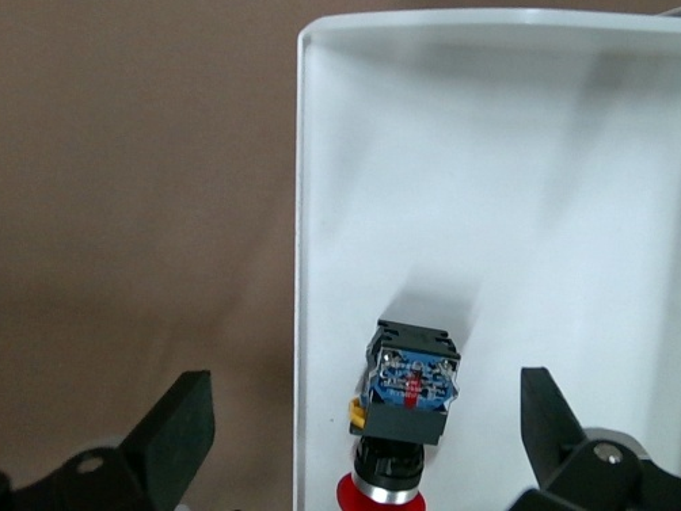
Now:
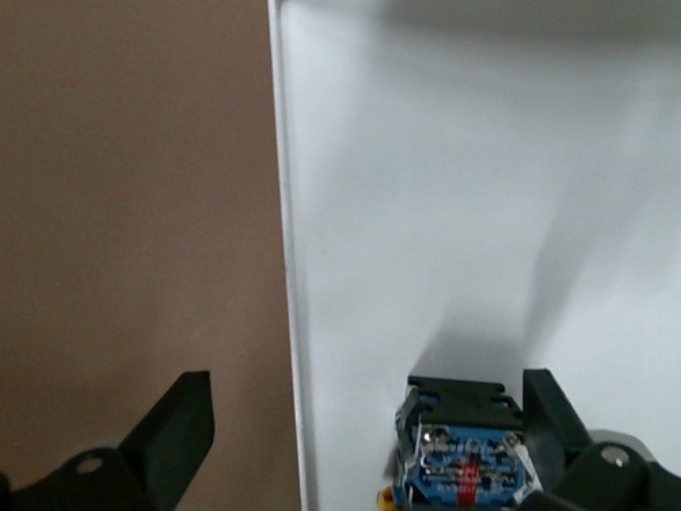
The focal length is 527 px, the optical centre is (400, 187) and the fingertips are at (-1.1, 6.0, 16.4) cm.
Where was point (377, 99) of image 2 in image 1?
[374, 119]
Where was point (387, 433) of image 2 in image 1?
[360, 359]
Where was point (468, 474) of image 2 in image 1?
[412, 385]
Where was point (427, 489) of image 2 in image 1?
[383, 393]
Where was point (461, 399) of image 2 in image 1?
[414, 336]
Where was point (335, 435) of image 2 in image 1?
[322, 357]
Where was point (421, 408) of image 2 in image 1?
[383, 338]
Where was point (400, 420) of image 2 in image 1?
[369, 349]
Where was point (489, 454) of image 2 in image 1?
[428, 372]
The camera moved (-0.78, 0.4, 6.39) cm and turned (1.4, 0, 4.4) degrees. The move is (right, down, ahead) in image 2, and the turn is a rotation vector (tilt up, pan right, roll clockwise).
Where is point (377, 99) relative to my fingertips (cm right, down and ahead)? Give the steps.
Match in image 1: (374, 119)
Lens distortion: small
Corrected for the turn = (374, 119) rotated by (-1.4, 0, -4.4) degrees = (369, 134)
Shift in y = 134 - 99 = 35 px
Pixels from centre = 134 - 187 = -53 px
Depth = (focal length · move down - pixels from centre · move ahead) / shift = (527 · 0.4 - (-53) · 6.39) / 35 = (210.8 - (-338.67)) / 35 = 549.47 / 35 = 15.7 cm
Right of the camera = (x - centre x) · depth / focal length = (377 - 400) · 15.7 / 527 = -0.7 cm
Down from the camera = (y - centre y) · depth / focal length = (99 - 187) · 15.7 / 527 = -2.6 cm
Offset = (right, down, depth) - fingertips = (-0.7, -2.6, 15.7) - (-1.1, 6.0, 16.4) = (0.4, -8.6, -0.7) cm
Between the fingers? no
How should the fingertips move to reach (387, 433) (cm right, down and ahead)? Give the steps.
Match in image 1: (360, 359)
Lens distortion: small
Corrected for the turn = (360, 359) rotated by (-1.4, 0, -4.4) degrees = (374, 376)
Shift in y = 376 - 433 = -57 px
Pixels from centre = 376 - 187 = 189 px
Depth = (focal length · move down - pixels from centre · move ahead) / shift = (527 · 0.4 - 189 · 6.39) / (-57) = (210.8 - 1207.71) / (-57) = -996.91 / (-57) = 17.5 cm
Right of the camera = (x - centre x) · depth / focal length = (387 - 400) · 17.5 / 527 = -0.4 cm
Down from the camera = (y - centre y) · depth / focal length = (433 - 187) · 17.5 / 527 = 8.2 cm
Offset = (right, down, depth) - fingertips = (-0.4, 8.2, 17.5) - (-1.1, 6.0, 16.4) = (0.7, 2.2, 1.1) cm
Between the fingers? no
